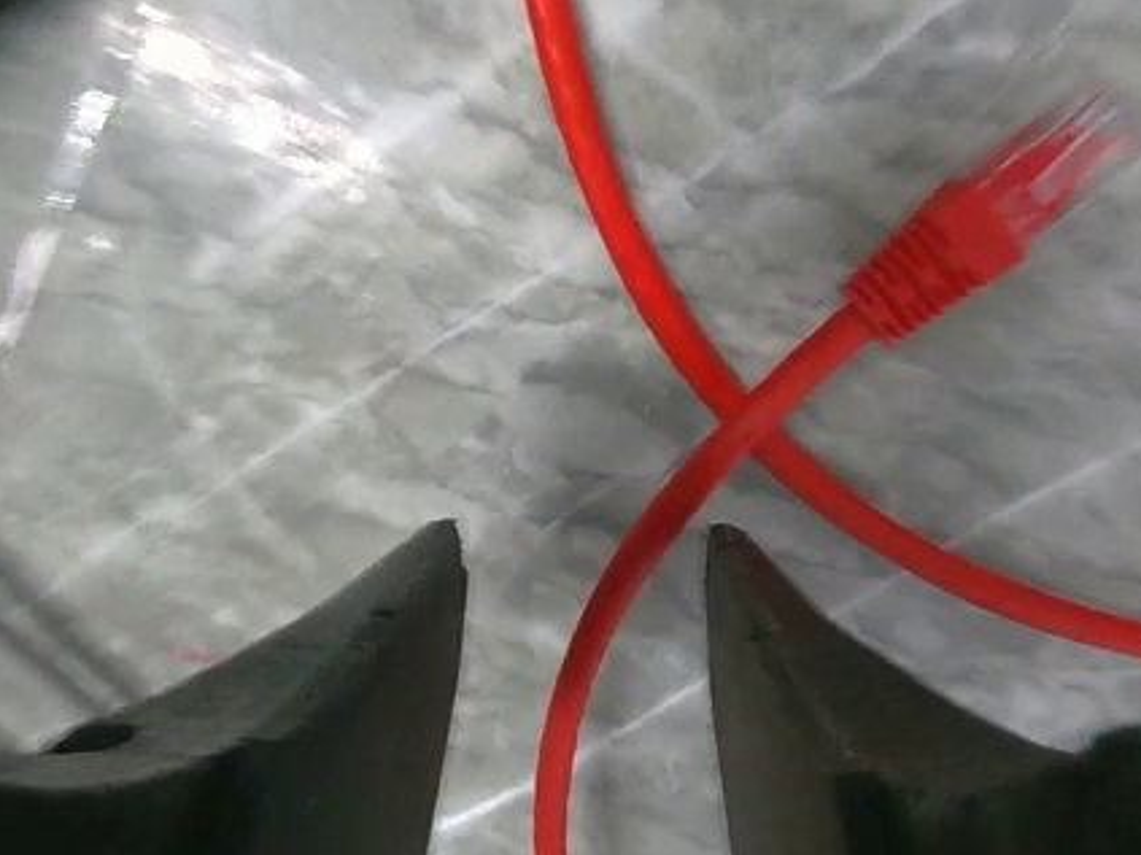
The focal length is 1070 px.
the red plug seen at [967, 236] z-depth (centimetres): 13.9
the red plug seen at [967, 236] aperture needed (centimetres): 1.3
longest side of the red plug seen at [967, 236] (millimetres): 44
